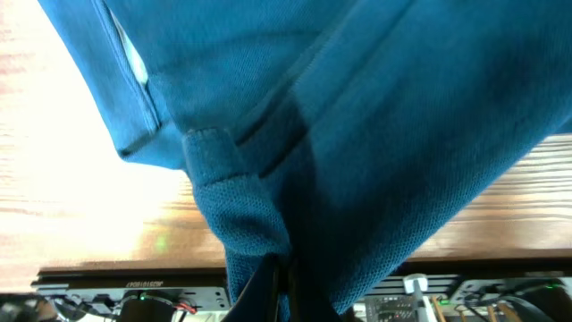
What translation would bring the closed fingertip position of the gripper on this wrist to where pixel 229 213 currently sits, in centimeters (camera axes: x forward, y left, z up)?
(0.2, 1.8, 1.6)

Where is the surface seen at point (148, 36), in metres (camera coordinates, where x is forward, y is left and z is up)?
(0.177, 0.084, 0.077)

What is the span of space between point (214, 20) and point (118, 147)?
0.408 ft

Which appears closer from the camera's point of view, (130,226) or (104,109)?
(104,109)

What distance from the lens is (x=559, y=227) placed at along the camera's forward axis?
329 millimetres

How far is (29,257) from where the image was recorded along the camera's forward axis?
35.6 cm

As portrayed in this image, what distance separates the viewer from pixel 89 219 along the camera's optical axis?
0.311m

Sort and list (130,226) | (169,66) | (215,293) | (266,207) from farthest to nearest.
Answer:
1. (215,293)
2. (130,226)
3. (169,66)
4. (266,207)

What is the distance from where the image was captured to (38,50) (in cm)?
19.3

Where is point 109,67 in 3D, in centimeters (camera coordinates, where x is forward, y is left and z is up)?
(19.0, 11.7, 6.2)

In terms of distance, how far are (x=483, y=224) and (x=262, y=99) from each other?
0.295 metres

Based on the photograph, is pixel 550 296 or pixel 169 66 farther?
pixel 550 296

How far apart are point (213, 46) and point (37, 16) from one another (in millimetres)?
111

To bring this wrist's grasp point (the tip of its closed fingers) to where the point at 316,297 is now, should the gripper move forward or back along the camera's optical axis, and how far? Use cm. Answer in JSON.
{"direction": "back", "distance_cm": 3.1}

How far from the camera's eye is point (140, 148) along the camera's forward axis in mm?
222

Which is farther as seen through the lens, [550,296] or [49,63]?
[550,296]

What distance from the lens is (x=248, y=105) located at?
0.635 ft

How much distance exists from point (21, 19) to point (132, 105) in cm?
7.9

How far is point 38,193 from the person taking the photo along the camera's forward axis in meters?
0.283

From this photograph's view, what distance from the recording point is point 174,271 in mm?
380

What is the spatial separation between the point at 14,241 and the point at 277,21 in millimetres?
391

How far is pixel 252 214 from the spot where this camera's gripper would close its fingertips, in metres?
0.019

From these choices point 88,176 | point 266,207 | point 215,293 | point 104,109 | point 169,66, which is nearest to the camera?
point 266,207

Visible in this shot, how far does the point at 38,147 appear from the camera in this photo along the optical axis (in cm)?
24.5

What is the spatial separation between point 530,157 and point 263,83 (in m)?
0.253

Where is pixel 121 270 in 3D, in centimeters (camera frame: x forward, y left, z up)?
(38.0, 21.7, -14.4)

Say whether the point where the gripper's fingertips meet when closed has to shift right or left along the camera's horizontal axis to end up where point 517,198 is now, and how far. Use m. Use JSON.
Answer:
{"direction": "right", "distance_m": 0.240}
